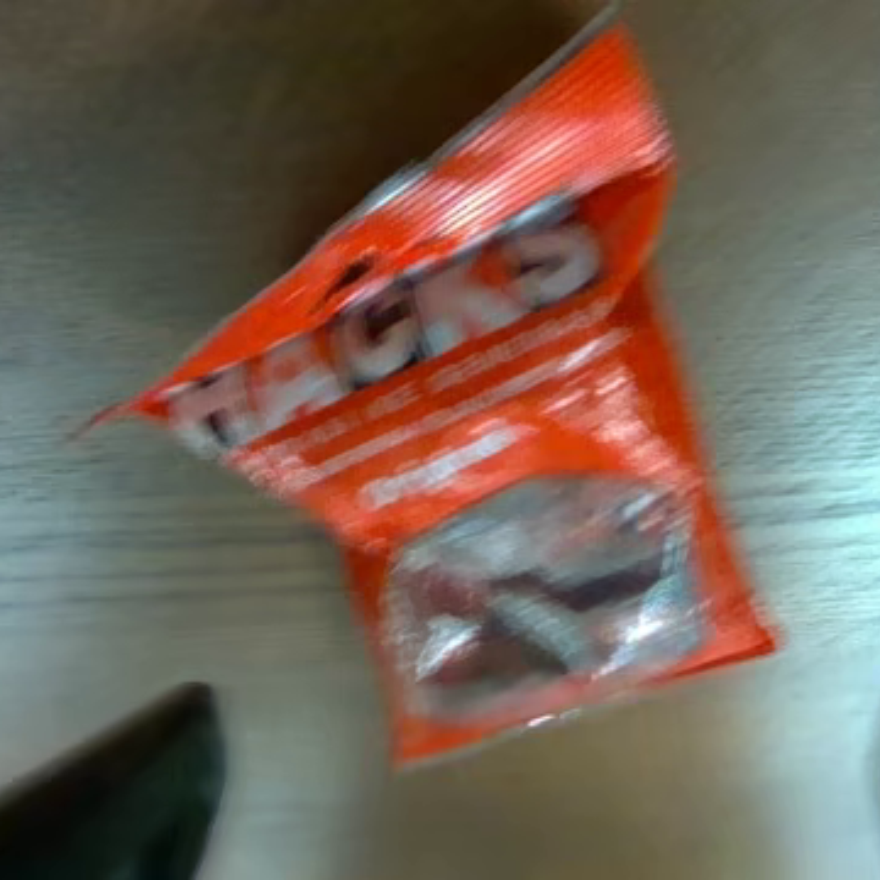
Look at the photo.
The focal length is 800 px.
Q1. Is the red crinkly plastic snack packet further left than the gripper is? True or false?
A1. true

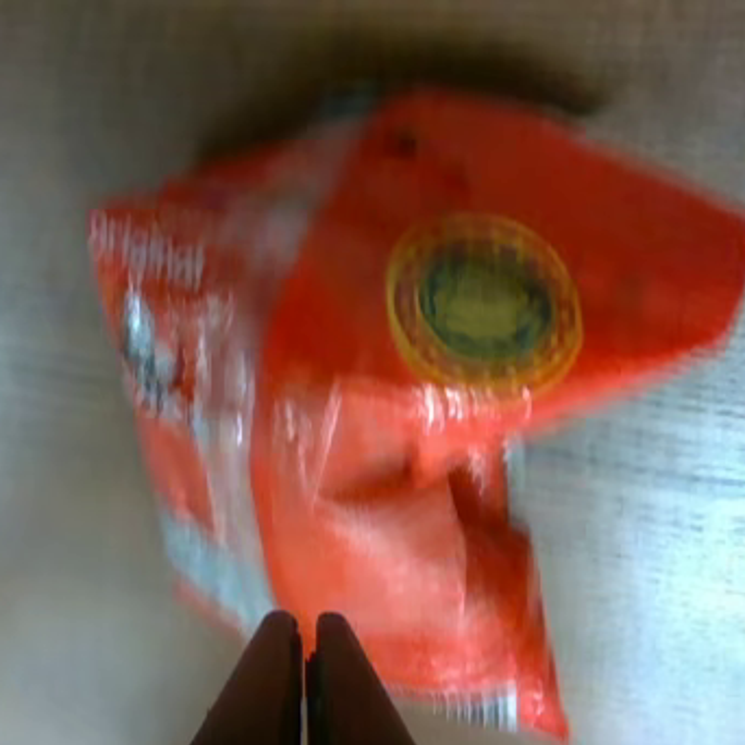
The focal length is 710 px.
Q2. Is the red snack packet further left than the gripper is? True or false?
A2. false

